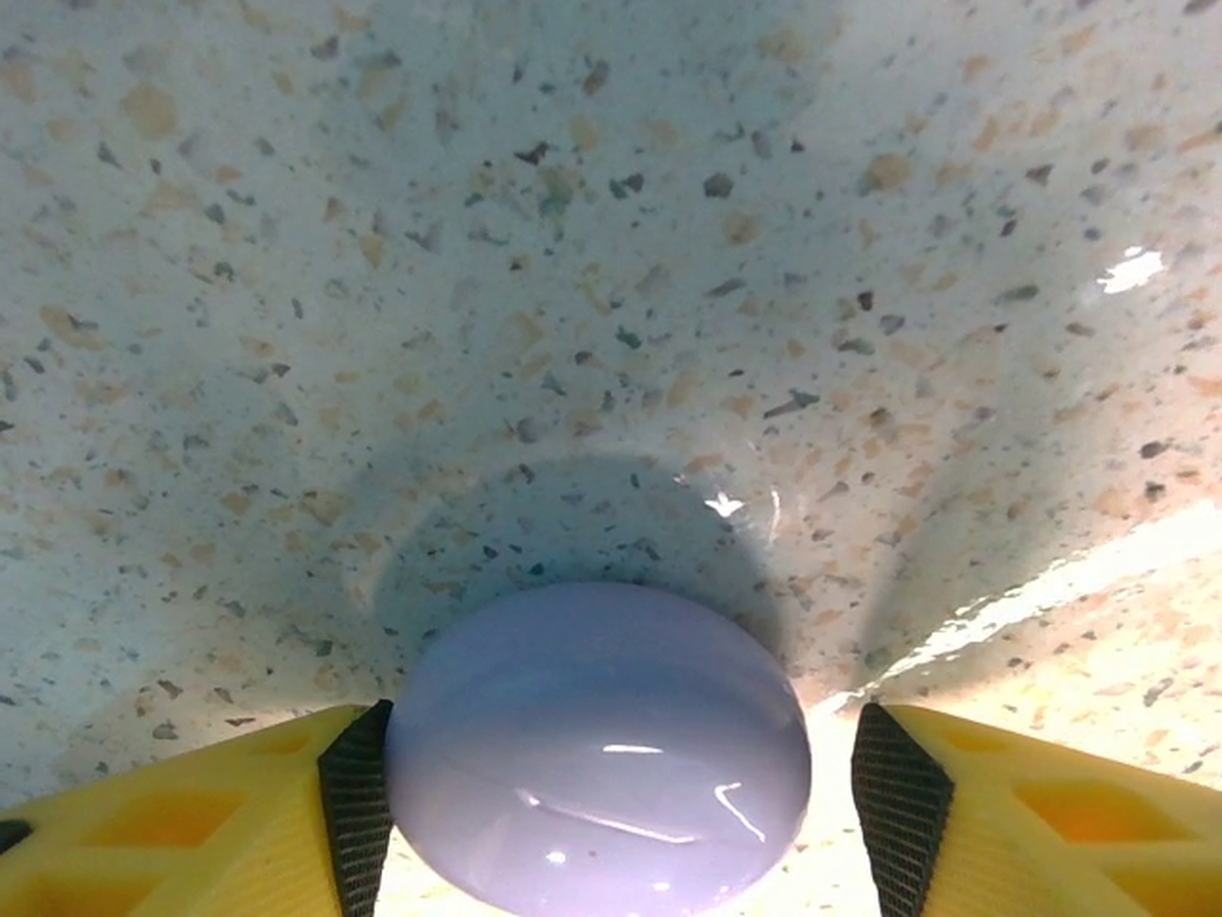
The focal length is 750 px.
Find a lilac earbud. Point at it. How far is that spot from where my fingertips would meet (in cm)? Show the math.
Where the fingertips would meet: at (624, 744), depth ≈ 9.3 cm
Lilac earbud: at (600, 753), depth ≈ 7.6 cm
Forward = object depth - fingertip depth = 7.6 - 9.3 = -1.7 cm
Right of the fingertips ≈ -0.3 cm
Down from the fingertips ≈ -0.6 cm
Total distance = sqrt(forward^2 + right^2 + down^2) = sqrt((-1.7)^2 + (-0.3)^2 + (-0.6)^2) = 1.8 cm
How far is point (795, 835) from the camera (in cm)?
8.5
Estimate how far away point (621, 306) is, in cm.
7.0
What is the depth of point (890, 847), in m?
0.082
